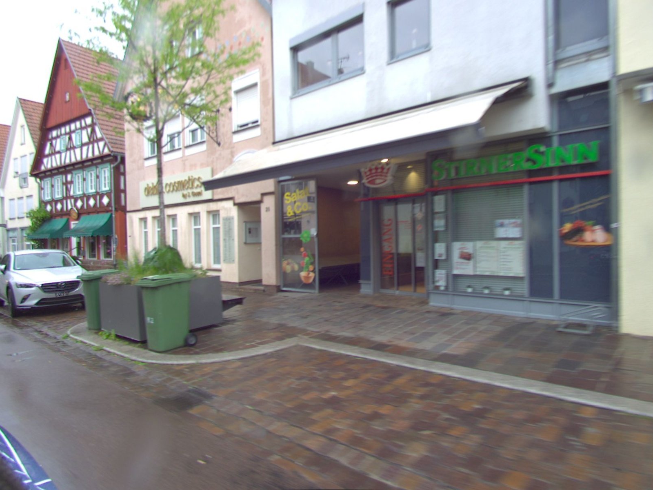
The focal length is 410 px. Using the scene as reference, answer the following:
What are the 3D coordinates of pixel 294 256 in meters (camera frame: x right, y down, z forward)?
(-0.92, 0.31, 11.84)

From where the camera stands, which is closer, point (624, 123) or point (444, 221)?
point (624, 123)

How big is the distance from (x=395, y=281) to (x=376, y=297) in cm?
176

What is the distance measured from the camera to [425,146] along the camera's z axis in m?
5.18

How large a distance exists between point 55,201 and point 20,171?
8.23m

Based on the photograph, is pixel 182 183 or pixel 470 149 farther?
pixel 182 183

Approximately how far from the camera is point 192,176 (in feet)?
45.0

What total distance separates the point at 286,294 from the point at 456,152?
18.2 feet

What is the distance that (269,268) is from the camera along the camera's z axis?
11.4 m

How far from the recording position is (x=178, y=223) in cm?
1453

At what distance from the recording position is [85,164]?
22.0m

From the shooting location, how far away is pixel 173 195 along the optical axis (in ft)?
47.8

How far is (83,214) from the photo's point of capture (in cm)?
2258

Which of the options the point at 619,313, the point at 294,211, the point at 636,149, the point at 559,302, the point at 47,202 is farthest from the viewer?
the point at 47,202

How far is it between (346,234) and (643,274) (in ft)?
30.8

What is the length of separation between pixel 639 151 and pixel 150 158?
15.2 meters

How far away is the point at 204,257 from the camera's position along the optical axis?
13486 millimetres

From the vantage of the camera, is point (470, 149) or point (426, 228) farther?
point (426, 228)

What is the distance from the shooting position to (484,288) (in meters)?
7.45

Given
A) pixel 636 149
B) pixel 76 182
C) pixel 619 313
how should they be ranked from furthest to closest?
pixel 76 182 > pixel 619 313 > pixel 636 149

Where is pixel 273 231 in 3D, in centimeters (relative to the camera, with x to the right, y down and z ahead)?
(-146, -35, 1126)

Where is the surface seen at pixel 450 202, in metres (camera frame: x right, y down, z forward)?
(2.35, -0.78, 7.64)

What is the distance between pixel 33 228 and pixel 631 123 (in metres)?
29.4
